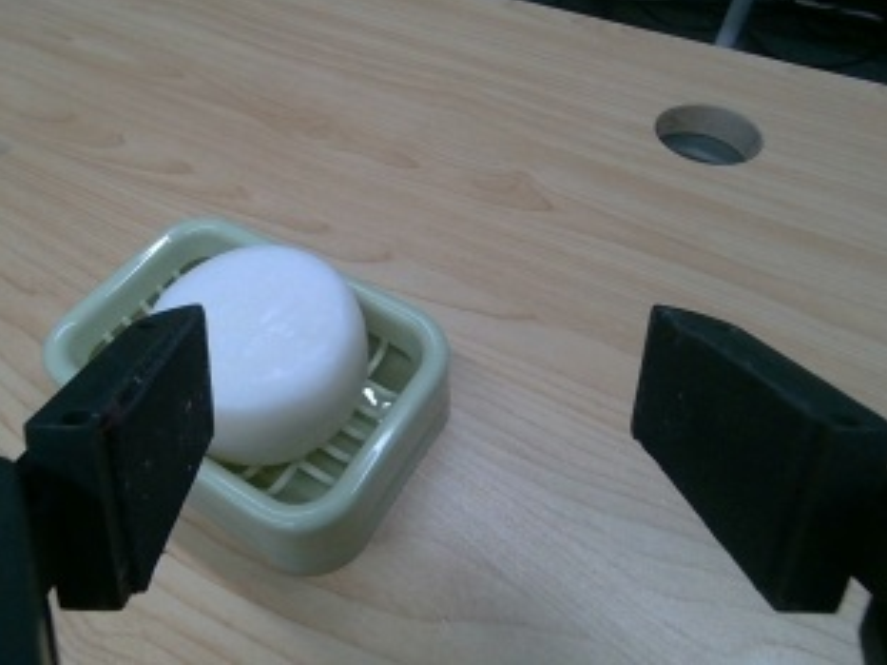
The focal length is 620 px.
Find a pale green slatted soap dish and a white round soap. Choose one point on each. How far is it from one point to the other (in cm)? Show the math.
Pale green slatted soap dish: pixel (303, 506), depth ≈ 16.5 cm
White round soap: pixel (275, 298), depth ≈ 18.4 cm
Offset in the image plane ≈ 5.7 cm
Depth offset = 18.4 - 16.5 = 1.9 cm
Straight-line distance = √(offset in the image plane² + depth offset²) = √(5.7² + 1.9²) = 6.0 cm
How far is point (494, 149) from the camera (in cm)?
30.6
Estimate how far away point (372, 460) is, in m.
0.172
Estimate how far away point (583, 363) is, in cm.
22.5
